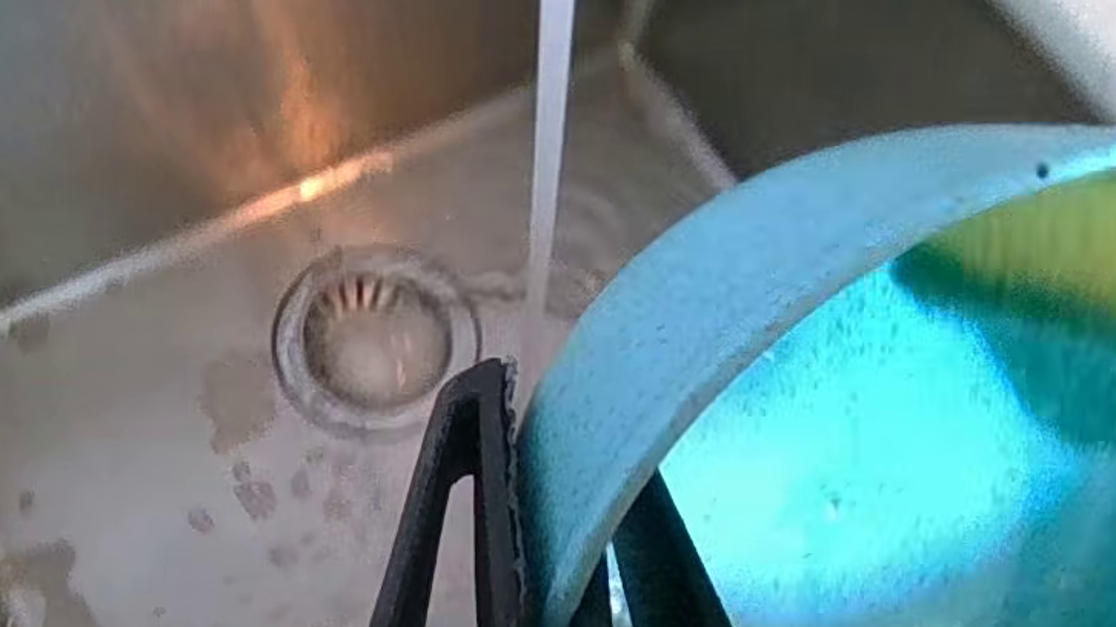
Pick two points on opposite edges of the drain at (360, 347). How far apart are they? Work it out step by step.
Actual span ≈ 11.7 cm
Edges: (302, 413), (434, 265)
Span in pixels = √((434 − 302)² + (413 − 265)²) = 198 px
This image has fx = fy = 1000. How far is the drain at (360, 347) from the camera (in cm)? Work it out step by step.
Distance = focal length × actual span / span in pixels = 1000 × 11.7 / 198 = 59.1 cm
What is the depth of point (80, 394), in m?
0.540
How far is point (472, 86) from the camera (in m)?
0.585
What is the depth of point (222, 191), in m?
0.551
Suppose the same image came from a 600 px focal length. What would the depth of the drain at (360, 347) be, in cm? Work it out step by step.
Distance = focal length × actual span / span in pixels = 600 × 11.7 / 198 = 35.5 cm
